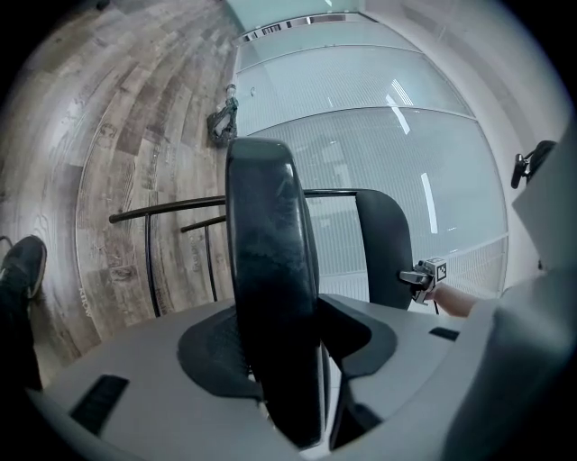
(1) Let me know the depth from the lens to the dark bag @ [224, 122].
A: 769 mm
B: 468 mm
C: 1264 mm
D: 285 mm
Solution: A
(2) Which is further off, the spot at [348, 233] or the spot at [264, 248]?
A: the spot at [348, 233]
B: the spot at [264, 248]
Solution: A
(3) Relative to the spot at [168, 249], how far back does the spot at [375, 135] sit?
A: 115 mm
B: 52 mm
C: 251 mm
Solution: C
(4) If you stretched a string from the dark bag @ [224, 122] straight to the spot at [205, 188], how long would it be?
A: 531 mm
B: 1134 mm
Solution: A
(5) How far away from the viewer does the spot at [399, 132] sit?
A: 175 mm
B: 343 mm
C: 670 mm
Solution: C
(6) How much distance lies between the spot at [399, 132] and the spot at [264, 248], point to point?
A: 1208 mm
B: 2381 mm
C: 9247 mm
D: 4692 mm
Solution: A
